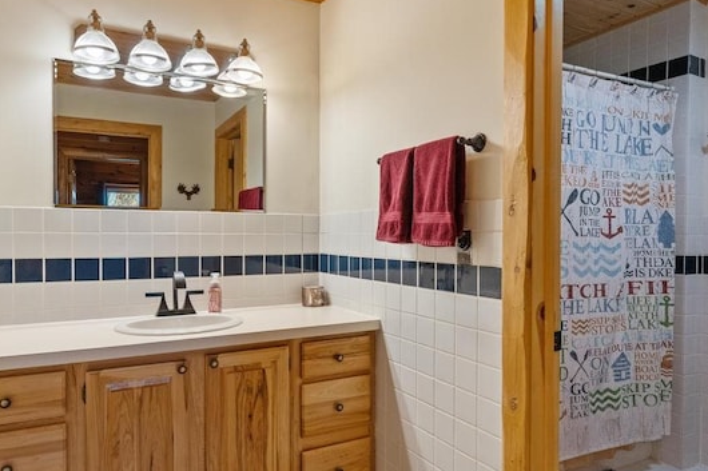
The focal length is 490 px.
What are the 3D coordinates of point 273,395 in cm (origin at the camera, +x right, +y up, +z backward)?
(-31, -62, -188)

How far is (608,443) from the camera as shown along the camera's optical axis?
7.88 feet

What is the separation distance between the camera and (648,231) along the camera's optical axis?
248 centimetres

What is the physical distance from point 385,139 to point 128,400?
140cm

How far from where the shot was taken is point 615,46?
2862mm

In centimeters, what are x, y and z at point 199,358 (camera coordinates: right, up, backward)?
(-56, -44, -174)

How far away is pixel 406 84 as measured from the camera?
6.52ft

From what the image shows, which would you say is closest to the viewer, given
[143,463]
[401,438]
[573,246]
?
[143,463]

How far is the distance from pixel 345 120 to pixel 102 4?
3.82ft

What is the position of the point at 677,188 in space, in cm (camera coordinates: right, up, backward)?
(164, 23, -260)

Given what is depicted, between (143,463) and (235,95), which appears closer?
(143,463)

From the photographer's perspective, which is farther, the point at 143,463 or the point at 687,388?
the point at 687,388

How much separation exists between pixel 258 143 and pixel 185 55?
1.68ft

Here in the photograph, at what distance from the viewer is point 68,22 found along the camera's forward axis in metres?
2.05

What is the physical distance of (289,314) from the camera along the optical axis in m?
2.23

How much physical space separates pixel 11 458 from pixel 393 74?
192 cm

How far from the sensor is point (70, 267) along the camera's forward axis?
202cm

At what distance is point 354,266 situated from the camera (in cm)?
229

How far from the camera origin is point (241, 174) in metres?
2.40

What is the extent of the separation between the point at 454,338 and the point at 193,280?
4.04 ft

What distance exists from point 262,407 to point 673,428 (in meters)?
2.11

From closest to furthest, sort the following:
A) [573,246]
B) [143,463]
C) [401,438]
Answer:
[143,463], [401,438], [573,246]

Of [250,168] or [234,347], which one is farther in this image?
[250,168]
